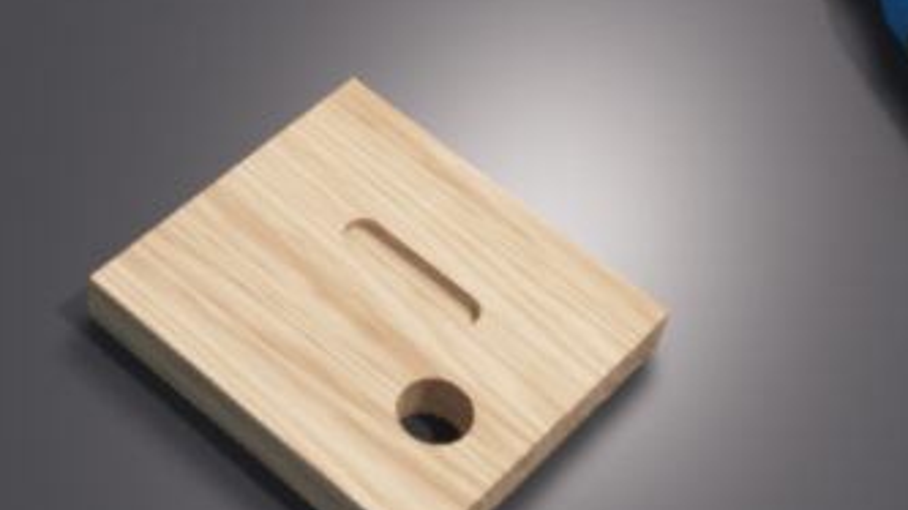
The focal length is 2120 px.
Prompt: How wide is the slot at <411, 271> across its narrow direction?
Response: 12 mm

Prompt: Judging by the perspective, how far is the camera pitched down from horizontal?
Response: 52 deg

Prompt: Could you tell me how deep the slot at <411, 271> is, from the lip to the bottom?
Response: 4 mm

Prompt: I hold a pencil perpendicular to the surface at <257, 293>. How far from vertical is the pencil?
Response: 0 deg

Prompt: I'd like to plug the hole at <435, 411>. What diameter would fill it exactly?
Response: 20 mm

